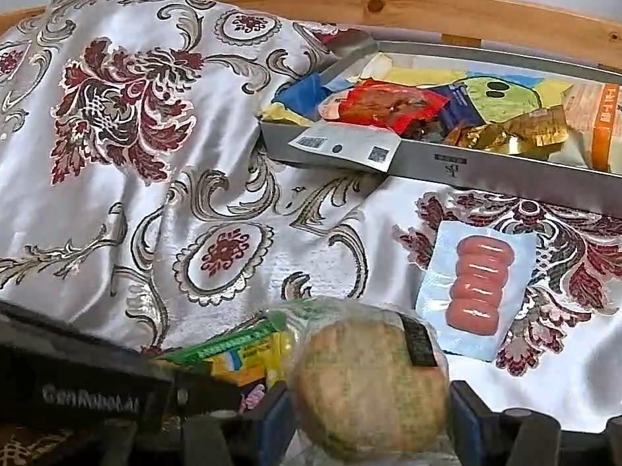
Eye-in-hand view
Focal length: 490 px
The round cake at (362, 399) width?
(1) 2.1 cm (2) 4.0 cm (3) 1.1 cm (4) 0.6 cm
2

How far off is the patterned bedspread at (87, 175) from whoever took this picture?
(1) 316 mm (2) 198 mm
1

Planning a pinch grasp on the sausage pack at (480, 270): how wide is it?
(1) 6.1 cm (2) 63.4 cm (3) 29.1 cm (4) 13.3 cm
1

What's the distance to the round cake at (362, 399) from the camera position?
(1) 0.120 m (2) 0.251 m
1

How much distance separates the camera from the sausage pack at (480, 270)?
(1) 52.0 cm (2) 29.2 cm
2

